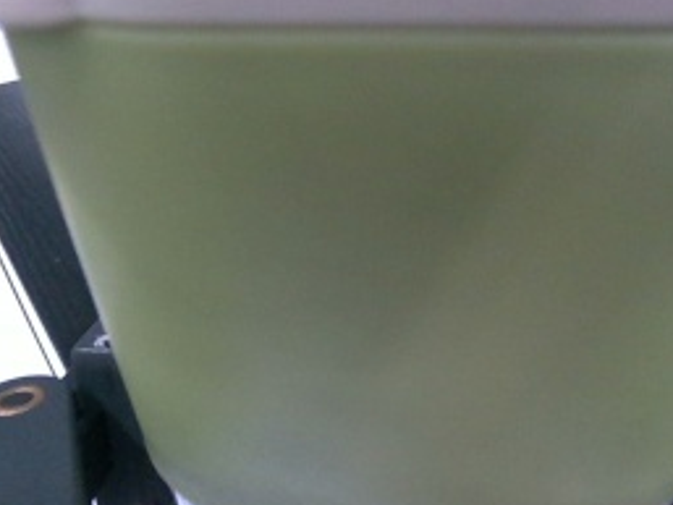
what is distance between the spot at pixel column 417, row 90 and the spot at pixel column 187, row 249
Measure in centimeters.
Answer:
2.3
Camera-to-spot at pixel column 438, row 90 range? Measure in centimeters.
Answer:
4.1
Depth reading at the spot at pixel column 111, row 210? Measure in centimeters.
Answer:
4.8
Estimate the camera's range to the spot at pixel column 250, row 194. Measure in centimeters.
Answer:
4.6
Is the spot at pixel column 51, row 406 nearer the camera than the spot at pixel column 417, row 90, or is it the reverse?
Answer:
spot at pixel column 417, row 90
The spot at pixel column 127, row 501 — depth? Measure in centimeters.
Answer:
8.3
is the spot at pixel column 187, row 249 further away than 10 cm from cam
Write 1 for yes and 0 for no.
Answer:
0
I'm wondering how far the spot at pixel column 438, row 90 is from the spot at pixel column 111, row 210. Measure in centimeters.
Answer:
2.9
